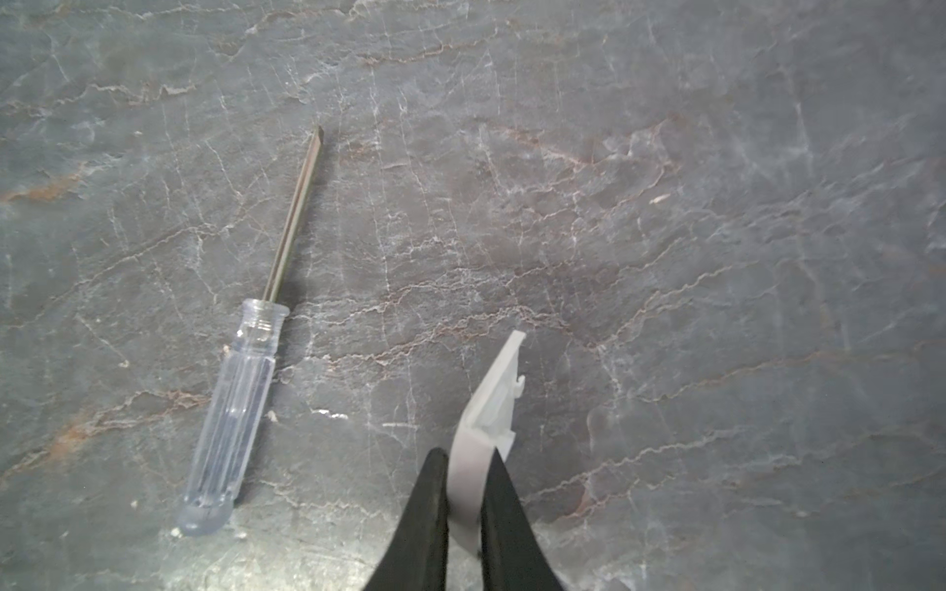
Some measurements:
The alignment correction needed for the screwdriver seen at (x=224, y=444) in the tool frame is 3.5 inches left and 0.8 inches down.
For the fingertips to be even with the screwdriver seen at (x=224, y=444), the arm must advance 1.0 inches.
